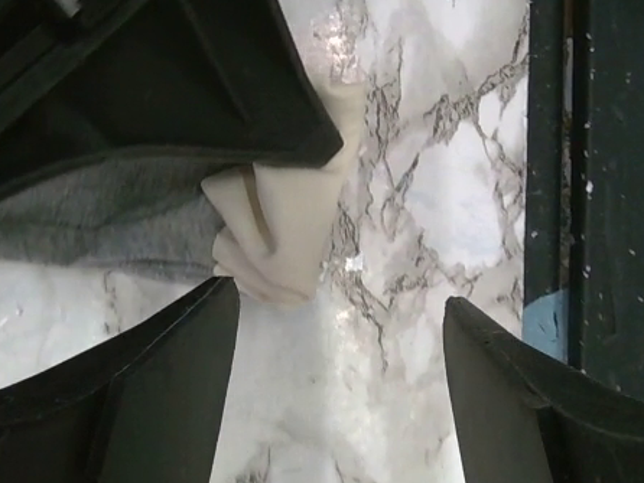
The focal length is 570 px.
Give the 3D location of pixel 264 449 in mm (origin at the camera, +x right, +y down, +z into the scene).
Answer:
(-21, 78, 213)

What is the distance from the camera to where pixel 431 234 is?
220 mm

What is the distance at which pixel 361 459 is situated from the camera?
0.727 feet

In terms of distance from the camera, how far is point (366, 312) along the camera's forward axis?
0.711ft

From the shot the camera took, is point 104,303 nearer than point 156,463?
No

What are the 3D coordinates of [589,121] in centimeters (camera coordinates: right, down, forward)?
(11.4, -5.1, 23.4)

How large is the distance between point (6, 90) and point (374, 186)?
0.131m

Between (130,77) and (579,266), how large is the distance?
195 millimetres

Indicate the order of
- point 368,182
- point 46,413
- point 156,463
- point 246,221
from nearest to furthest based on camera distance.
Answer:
1. point 46,413
2. point 156,463
3. point 246,221
4. point 368,182

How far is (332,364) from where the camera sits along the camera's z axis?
216 mm

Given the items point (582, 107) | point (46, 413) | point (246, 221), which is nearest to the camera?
point (46, 413)

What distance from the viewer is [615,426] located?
0.068 m

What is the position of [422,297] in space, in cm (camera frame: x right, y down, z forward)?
(4.0, 2.2, 22.1)

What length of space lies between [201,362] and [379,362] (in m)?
0.108

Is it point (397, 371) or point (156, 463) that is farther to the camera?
point (397, 371)

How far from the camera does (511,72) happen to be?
222mm

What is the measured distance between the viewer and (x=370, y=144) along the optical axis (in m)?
0.212

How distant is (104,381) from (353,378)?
14.4 cm

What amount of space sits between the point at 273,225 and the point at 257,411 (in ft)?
0.249

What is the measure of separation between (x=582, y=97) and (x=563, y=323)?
3.95 inches

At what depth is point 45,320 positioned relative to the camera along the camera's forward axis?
0.193m

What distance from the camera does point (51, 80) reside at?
0.115 meters

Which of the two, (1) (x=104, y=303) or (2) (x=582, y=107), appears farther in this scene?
(2) (x=582, y=107)
